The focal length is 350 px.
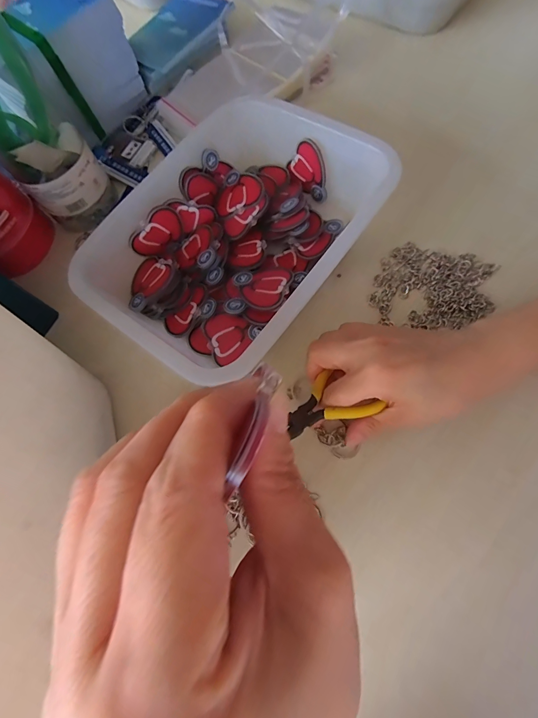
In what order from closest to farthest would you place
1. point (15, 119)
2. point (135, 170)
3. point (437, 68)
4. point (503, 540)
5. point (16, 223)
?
1. point (503, 540)
2. point (15, 119)
3. point (16, 223)
4. point (135, 170)
5. point (437, 68)

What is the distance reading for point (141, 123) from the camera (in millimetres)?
412

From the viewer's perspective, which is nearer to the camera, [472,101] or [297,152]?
[297,152]

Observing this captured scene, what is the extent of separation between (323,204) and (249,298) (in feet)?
0.447

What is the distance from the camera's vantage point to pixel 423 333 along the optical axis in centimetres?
24.7

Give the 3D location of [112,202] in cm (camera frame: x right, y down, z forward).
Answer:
(-16.8, -16.8, 37.3)

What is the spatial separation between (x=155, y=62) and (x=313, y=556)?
0.548 meters

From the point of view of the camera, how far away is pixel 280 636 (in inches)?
3.07

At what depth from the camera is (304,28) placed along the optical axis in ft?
1.274

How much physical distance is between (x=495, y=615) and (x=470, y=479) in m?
0.086

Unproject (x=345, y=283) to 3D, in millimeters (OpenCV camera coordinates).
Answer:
(71, -70, 319)

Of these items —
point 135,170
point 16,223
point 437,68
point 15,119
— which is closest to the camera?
point 15,119

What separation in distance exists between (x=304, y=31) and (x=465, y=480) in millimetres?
487

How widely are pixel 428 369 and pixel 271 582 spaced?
170 mm

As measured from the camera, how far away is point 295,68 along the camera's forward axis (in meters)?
0.364

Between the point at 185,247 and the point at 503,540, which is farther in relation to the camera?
the point at 185,247

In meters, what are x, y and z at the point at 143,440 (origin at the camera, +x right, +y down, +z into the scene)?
(-0.031, 0.020, 0.086)

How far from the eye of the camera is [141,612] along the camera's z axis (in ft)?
0.207

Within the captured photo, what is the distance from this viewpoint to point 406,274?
1.013 ft

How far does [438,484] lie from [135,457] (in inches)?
9.73

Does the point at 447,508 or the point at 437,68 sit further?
the point at 437,68

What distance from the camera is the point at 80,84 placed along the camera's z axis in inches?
14.29

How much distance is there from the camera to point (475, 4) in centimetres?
42.6
